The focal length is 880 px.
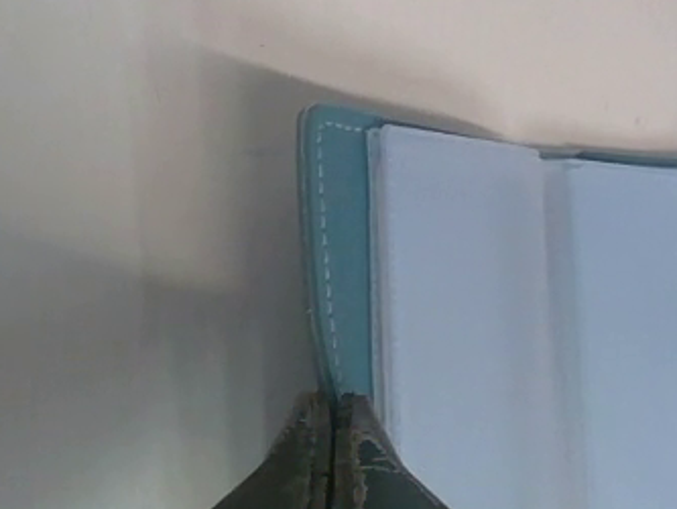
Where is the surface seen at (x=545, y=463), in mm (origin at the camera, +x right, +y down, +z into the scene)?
(47, 48, 197)

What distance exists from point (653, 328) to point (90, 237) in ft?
0.477

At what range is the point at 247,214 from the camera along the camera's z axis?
0.558 feet

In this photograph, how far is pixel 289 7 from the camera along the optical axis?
0.181 meters

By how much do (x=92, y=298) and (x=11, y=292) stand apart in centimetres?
1.4

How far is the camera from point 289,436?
11.9 cm

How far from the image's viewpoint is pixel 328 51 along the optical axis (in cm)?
18.6

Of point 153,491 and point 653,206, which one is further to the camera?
point 653,206

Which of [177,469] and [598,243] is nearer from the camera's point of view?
[177,469]

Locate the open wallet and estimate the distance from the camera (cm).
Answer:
[543, 328], 19.9 cm

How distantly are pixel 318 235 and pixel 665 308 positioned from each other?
113 mm

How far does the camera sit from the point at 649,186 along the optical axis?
0.229 metres

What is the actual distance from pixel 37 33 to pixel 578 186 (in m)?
0.126

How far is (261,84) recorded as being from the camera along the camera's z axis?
0.175 metres

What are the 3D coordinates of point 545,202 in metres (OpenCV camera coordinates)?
(0.048, -0.012, 0.203)

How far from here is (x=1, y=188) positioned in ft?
0.472

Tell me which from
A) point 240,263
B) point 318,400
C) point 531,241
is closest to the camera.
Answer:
point 318,400

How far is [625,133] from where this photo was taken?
0.241 metres
